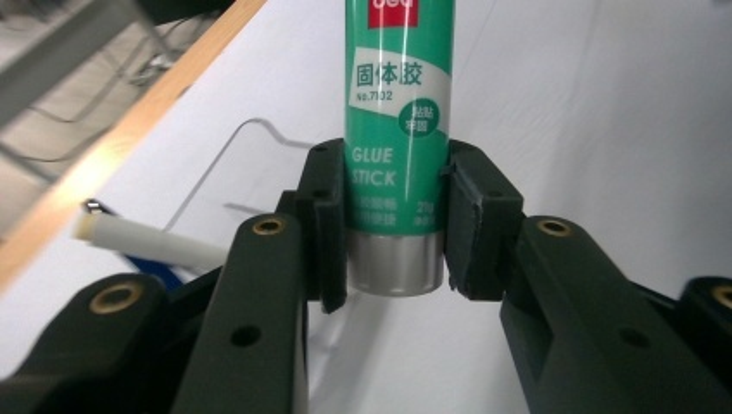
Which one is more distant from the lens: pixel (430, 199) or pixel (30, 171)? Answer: Pixel (30, 171) is the farther one.
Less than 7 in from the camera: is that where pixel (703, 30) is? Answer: No
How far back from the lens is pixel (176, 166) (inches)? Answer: That's 14.1 in.
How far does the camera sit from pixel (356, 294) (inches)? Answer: I'd estimate 9.5 in.
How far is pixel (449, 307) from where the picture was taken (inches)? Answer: Roughly 8.8 in from the viewpoint.
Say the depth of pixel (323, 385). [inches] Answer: Somewhere near 8.5 in.
